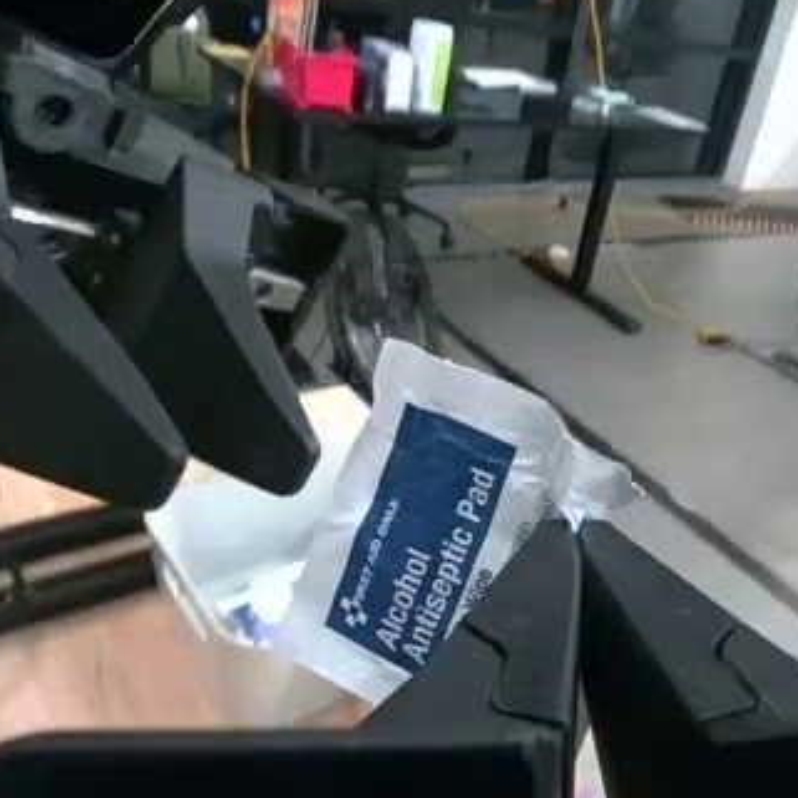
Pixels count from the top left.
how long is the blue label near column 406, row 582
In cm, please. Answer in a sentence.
From one end to the other, the blue label near column 406, row 582 is roughly 3.6 cm.
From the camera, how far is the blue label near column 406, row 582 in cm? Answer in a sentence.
The blue label near column 406, row 582 lies at roughly 11.8 cm from the camera.
